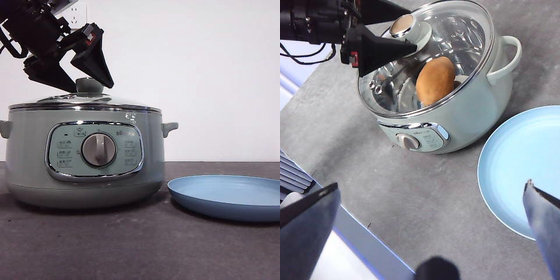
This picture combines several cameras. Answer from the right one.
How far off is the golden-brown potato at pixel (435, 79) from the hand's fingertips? 322 millimetres
